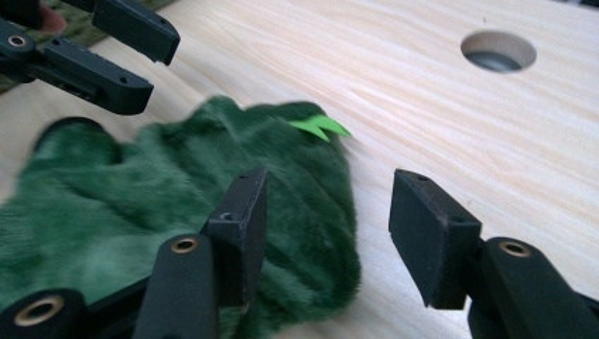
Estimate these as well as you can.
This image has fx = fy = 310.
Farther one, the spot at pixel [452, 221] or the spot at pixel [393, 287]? the spot at pixel [393, 287]
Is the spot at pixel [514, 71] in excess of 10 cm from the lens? yes
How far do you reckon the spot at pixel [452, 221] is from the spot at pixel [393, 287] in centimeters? about 8.6 cm
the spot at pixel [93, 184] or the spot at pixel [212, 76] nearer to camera the spot at pixel [93, 184]
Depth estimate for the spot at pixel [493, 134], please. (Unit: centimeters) about 18.3 cm
